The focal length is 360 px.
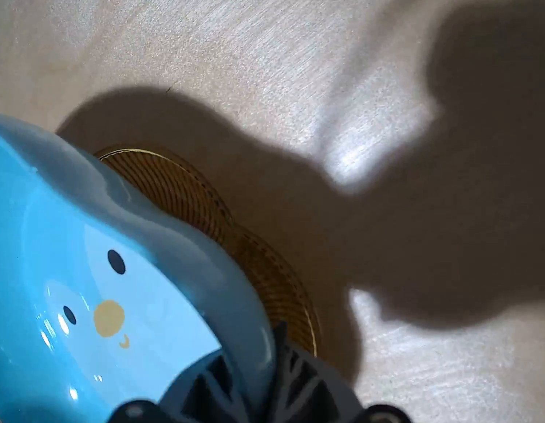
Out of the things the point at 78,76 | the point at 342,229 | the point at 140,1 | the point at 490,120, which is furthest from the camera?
the point at 78,76

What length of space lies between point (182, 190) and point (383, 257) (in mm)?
98

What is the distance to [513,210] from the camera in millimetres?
131

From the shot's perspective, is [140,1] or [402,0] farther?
[140,1]

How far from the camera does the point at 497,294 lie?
0.14 m

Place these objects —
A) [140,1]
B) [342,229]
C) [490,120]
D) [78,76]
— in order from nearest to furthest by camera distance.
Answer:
[490,120], [342,229], [140,1], [78,76]

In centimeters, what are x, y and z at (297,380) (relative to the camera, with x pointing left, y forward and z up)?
(-0.7, 9.2, -4.6)

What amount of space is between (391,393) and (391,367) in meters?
0.01

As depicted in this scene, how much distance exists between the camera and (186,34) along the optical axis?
17.0cm

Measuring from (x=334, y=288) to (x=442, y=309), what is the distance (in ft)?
0.15

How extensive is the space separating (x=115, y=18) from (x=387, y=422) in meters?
0.22

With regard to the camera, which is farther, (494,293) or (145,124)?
(145,124)

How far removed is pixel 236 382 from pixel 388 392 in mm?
105

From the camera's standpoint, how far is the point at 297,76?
15.5 centimetres

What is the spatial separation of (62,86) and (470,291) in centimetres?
24.5

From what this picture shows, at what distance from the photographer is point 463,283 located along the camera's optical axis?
0.463ft

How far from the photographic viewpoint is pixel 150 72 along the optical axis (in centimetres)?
18.1

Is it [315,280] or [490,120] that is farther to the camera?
[315,280]

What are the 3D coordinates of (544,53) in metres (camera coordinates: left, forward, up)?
(-0.101, 0.120, 0.060)

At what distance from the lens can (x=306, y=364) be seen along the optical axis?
97mm

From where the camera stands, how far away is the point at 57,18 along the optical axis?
0.20 metres

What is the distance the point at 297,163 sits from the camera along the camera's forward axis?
0.16 metres

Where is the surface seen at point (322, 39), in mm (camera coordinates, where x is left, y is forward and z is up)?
(-21, 149, 72)
